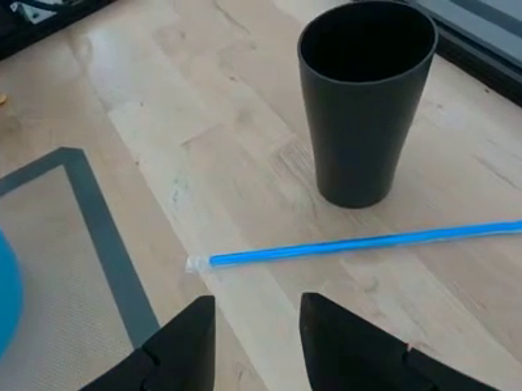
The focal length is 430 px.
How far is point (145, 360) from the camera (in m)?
0.068
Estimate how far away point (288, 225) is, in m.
0.339
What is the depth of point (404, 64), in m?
0.270
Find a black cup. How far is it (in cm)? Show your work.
Location: (368, 43)
Edges: (301, 82), (412, 117)
Size in the image = sqrt((412 - 301)^2 + (117 - 82)^2) = 116 px
Physical size ≈ 7.0 cm
Depth = focal length * physical size / size in the image = 430 * 7.0 / 116 = 25.9 cm
